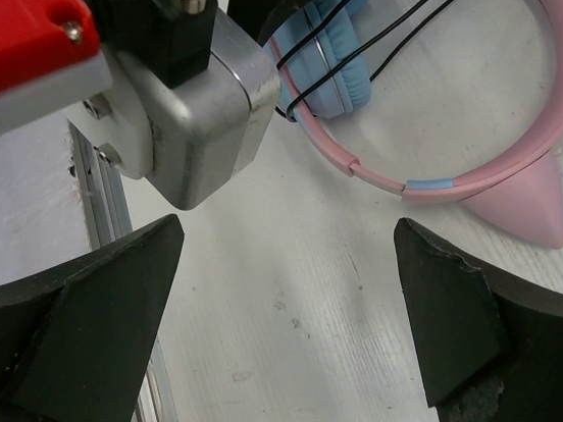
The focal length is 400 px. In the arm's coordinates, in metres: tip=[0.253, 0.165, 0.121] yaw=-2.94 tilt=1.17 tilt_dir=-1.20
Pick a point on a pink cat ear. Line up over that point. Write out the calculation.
Pink cat ear: pixel (524, 205)
Where the gripper would land: (355, 250)
Error right in the image ~ 0.094 m
Error up in the image ~ 0.020 m
Image right, in the arm's axes = (cos(yaw), sin(yaw)) = (cos(-2.94), sin(-2.94)) = (-0.980, -0.200)
Image up, in the arm's axes = (-sin(yaw), cos(yaw)) = (0.200, -0.980)
Move = error right * image right + error up * image up = 0.094 * (-0.980, -0.200) + 0.020 * (0.200, -0.980) = (-0.088, -0.038) m
New position = tip + move = (0.253, 0.165) + (-0.088, -0.038) = (0.165, 0.127) m
Distance to move = sqrt((-0.088)**2 + (-0.038)**2) = 0.096 m
Lined up to begin with (within 0.02 m)? 0.096 >= 0.02, so no
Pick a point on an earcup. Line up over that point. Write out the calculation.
Earcup: pixel (346, 93)
Where the gripper would land: (355, 250)
Error right in the image ~ 0.011 m, after correcting for the viewing angle (in raw pixels, the point is left of the landing spot)
Error up in the image ~ 0.077 m
Image right, in the arm's axes = (cos(yaw), sin(yaw)) = (cos(-2.94), sin(-2.94)) = (-0.980, -0.200)
Image up, in the arm's axes = (-sin(yaw), cos(yaw)) = (0.200, -0.980)
Move = error right * image right + error up * image up = 0.011 * (-0.980, -0.200) + 0.077 * (0.200, -0.980) = (0.005, -0.078) m
New position = tip + move = (0.253, 0.165) + (0.005, -0.078) = (0.258, 0.087) m
Distance to move = sqrt(0.005**2 + (-0.078)**2) = 0.078 m
Lined up to begin with (within 0.02 m)? 0.078 >= 0.02, so no
